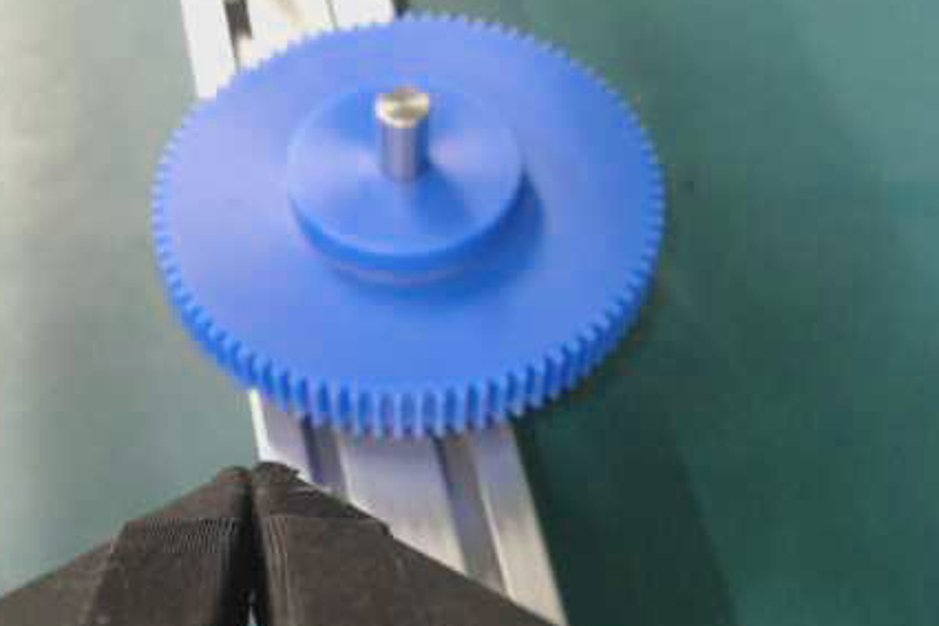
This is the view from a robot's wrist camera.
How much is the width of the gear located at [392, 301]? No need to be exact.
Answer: About 12 centimeters, judging by the image.
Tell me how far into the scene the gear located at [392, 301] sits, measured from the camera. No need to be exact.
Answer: About 32 centimeters from the camera.
